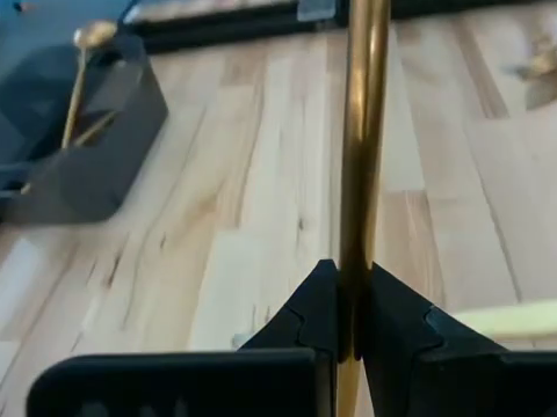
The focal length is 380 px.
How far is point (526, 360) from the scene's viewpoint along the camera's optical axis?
0.108ft

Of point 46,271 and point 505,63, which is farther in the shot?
point 505,63

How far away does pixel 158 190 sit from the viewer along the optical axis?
1.200 feet

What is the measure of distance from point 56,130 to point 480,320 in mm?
472

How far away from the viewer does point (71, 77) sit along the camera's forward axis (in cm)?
45.7

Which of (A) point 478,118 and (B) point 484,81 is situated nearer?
(A) point 478,118

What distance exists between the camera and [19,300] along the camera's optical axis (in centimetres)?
31.8

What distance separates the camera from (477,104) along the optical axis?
13.47 inches

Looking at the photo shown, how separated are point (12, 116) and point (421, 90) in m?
0.426

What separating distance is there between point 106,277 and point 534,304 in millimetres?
312

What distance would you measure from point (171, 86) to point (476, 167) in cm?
36.9

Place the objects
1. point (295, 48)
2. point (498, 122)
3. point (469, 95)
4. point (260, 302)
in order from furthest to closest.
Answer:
point (295, 48), point (469, 95), point (498, 122), point (260, 302)

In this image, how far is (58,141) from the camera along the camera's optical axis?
0.442m

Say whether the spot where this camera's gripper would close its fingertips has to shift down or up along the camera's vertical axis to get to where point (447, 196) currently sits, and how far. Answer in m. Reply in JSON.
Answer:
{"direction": "up", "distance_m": 0.030}

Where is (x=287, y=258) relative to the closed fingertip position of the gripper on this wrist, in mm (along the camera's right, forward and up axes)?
(-13, 176, -18)

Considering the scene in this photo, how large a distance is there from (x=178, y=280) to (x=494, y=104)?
1.057 feet

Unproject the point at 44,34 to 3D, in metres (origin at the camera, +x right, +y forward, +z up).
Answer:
(-1.695, 2.895, 1.274)

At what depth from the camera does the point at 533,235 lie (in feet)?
0.811

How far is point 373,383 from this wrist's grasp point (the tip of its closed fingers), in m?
0.034

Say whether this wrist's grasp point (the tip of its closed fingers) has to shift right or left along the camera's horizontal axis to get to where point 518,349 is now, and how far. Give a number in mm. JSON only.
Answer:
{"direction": "right", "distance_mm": 121}

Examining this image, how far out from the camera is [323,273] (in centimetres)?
9.3

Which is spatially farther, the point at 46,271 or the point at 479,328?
the point at 46,271

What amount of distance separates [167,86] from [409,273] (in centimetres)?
38.1

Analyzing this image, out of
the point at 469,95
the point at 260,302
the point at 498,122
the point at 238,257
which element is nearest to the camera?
the point at 260,302

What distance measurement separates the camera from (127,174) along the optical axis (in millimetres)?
368

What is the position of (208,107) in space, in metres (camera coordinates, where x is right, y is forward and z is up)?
(-0.078, 0.437, 0.115)

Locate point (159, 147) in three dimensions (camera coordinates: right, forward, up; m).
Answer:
(-0.123, 0.407, 0.064)
